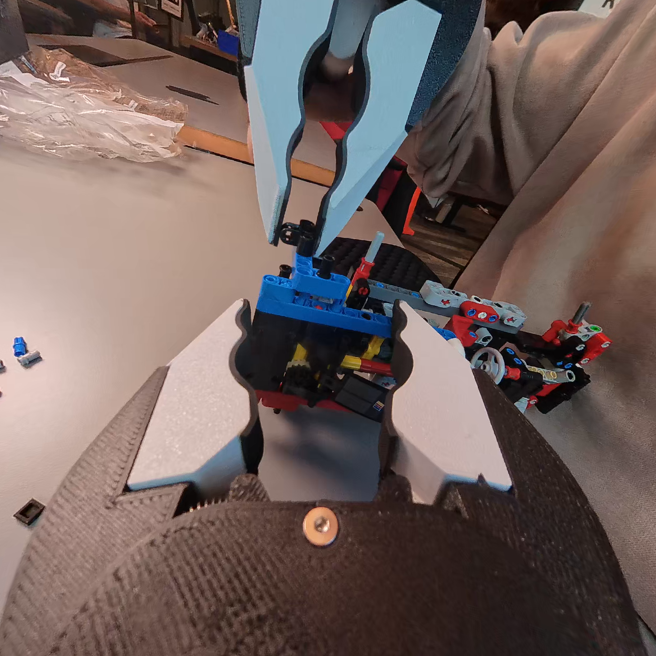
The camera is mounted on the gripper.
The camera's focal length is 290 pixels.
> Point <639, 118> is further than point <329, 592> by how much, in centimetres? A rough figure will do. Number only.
18
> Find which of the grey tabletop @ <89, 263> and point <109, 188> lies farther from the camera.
point <109, 188>
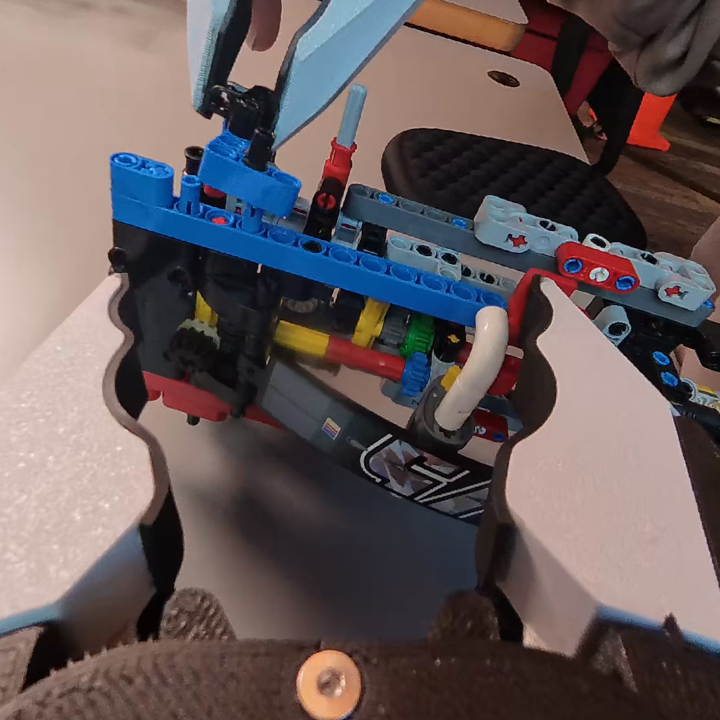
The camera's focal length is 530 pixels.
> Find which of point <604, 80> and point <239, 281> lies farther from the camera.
point <604, 80>
